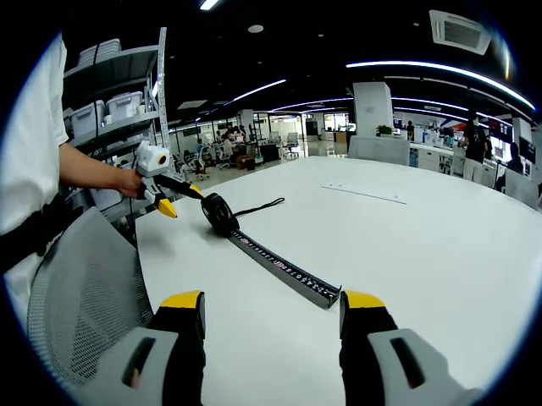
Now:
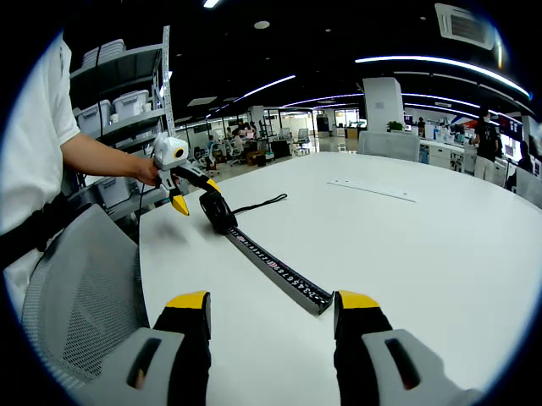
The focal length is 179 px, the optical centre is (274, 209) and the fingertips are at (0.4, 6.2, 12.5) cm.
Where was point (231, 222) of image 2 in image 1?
[233, 224]
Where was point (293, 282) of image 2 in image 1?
[301, 280]
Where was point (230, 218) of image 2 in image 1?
[232, 221]
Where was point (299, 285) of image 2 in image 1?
[307, 282]
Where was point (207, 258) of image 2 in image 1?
[209, 260]
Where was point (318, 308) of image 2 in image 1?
[328, 301]
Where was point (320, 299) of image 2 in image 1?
[329, 293]
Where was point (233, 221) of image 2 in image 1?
[235, 224]
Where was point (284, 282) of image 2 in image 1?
[293, 279]
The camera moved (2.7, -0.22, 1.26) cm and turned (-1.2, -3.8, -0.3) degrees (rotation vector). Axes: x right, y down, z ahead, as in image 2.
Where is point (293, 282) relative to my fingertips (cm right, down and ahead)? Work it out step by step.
Same point in image 1: (301, 280)
Lens distortion: small
With the camera's turn undone = (301, 280) rotated by (1.2, 3.8, 0.3) degrees = (313, 277)
Disparity in x = 313 − 293 = 20 px
Pixels from centre = 313 − 274 = 39 px
Depth = (focal length × move right − pixels from centre × move ahead) ÷ disparity = (179 × 2.7 − 39 × 1.26) ÷ 20 = (483.3 − 49.14) ÷ 20 = 434.16 ÷ 20 = 21.7 cm
Right of the camera ≈ 2.5 cm
Down from the camera ≈ 9.5 cm
From the fingertips = (right, down, depth) − fingertips = (2.5, 9.5, 21.7) − (0.4, 6.2, 12.5) = (2.1, 3.3, 9.2) cm
If I closed now, would that point be between the fingertips? no
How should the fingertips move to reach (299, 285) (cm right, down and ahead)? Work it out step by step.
Same point in image 1: (307, 282)
Lens distortion: small
With the camera's turn undone = (307, 282) rotated by (1.2, 3.8, 0.3) degrees = (319, 279)
Disparity in x = 319 − 299 = 20 px
Pixels from centre = 319 − 274 = 45 px
Depth = (focal length × move right − pixels from centre × move ahead) ÷ disparity = (179 × 2.7 − 45 × 1.26) ÷ 20 = (483.3 − 56.7) ÷ 20 = 426.6 ÷ 20 = 21.3 cm
Right of the camera ≈ 3.2 cm
Down from the camera ≈ 9.7 cm
From the fingertips = (right, down, depth) − fingertips = (3.2, 9.7, 21.3) − (0.4, 6.2, 12.5) = (2.8, 3.5, 8.8) cm
If I closed now, would that point be between the fingertips? no
